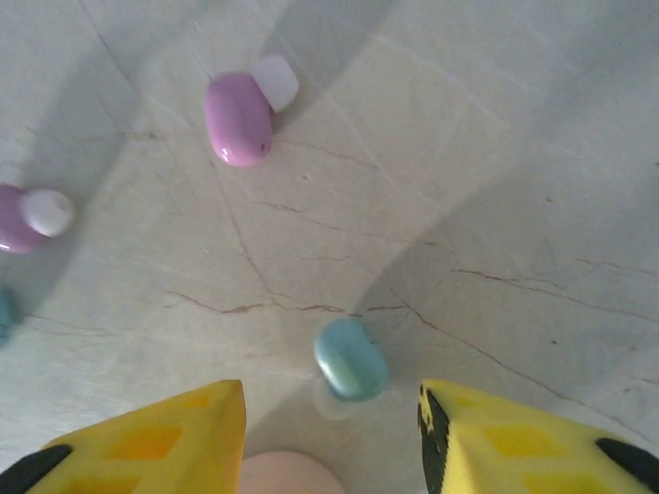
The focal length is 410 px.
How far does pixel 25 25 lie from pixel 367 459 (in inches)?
6.15

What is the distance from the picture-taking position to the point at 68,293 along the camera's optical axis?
12.6 cm

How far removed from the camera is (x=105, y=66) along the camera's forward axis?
11.0cm

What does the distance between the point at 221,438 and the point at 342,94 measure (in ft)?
0.264

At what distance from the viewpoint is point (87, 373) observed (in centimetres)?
13.0

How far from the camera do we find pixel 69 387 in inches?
5.22

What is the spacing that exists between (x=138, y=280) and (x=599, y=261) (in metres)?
0.123

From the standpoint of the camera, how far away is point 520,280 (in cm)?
9.8

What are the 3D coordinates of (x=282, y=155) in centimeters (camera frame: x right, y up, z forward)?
(-1.1, 2.4, 10.4)

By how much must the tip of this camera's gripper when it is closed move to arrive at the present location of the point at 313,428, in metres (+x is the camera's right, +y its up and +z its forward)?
(-0.005, -0.017, 0.024)

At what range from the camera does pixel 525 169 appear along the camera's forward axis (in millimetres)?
94

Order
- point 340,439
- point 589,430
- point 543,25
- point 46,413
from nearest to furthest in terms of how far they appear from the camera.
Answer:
point 589,430, point 543,25, point 340,439, point 46,413

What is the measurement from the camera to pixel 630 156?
0.292 ft

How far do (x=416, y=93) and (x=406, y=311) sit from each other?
0.178ft

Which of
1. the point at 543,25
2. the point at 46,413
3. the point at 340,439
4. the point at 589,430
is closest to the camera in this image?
the point at 589,430

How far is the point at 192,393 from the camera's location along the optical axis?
0.082m

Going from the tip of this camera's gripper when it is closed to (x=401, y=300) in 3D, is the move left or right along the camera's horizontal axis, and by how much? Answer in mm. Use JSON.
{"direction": "right", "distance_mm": 18}

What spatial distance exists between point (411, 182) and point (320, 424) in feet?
0.239

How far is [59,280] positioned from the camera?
4.95 inches

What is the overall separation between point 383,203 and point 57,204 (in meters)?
0.091

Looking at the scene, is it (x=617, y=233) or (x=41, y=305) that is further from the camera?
(x=41, y=305)

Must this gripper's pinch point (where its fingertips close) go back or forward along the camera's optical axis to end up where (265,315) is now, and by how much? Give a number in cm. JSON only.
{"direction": "forward", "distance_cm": 2.1}

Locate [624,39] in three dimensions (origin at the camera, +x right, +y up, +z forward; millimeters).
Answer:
(64, 44, 85)

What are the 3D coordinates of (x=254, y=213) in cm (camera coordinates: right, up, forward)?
(-1.9, 0.9, 10.9)

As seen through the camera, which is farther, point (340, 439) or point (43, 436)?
point (43, 436)

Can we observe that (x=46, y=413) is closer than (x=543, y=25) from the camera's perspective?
No

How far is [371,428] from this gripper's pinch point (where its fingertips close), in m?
0.029
